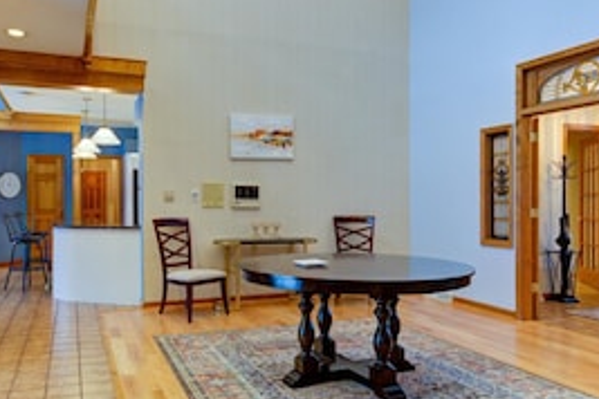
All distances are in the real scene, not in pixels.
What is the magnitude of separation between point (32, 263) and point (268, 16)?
563cm

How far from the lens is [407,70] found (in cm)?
713

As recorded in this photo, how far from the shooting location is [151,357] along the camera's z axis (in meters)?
4.01

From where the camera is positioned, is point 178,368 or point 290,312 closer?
point 178,368

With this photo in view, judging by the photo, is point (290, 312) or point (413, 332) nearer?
point (413, 332)

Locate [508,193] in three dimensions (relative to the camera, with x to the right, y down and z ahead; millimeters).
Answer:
(2032, -54, 5728)

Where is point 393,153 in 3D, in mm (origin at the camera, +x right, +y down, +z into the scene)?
(1119, -564, 7005)

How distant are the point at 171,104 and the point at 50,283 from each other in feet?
9.91

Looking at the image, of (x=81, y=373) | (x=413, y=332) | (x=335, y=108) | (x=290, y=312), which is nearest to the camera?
(x=81, y=373)

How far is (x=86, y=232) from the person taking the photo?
6.15 m

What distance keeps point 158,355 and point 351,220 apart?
3150mm

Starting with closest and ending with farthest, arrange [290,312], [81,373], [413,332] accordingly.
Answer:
[81,373]
[413,332]
[290,312]

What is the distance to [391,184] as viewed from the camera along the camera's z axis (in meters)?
6.97

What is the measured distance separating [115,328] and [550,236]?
516 cm

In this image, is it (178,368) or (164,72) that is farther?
(164,72)

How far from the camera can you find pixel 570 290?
6.88 meters

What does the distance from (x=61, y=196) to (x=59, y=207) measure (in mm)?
199

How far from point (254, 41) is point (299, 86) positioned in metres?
0.73

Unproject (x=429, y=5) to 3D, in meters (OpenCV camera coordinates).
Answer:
(1.50, -2.30, 6.80)

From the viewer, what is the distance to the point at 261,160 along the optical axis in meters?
6.34

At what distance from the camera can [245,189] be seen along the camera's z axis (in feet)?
20.5

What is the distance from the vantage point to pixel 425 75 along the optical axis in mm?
6863

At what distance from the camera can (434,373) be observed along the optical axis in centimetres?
370
